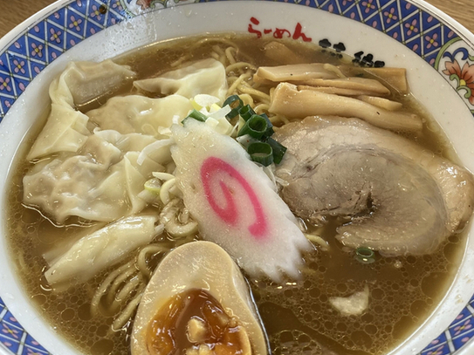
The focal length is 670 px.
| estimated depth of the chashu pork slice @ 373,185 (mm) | 264 |
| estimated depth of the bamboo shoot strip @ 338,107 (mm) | 281 |
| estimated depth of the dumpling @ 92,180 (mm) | 276 |
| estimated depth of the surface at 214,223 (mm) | 261 |
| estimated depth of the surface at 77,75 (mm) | 294 |
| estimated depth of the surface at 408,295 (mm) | 242 |
